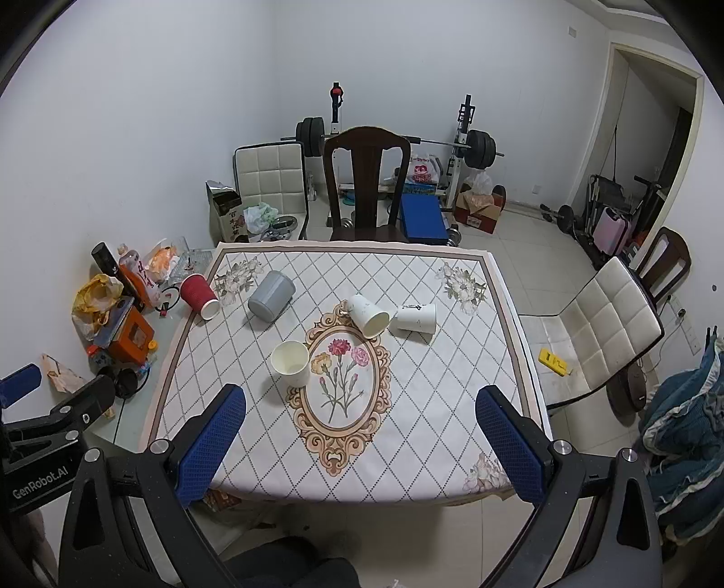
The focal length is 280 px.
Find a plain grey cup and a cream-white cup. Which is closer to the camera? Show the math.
Plain grey cup: pixel (275, 291), depth ≈ 63.1 cm
Cream-white cup: pixel (290, 356), depth ≈ 53.0 cm
Depths: 53.0 < 63.1
Answer: cream-white cup
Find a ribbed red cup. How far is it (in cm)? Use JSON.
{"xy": [197, 292], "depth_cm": 62.6}
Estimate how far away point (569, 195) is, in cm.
227.4
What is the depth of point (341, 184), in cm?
239.0
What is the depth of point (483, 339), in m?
0.64
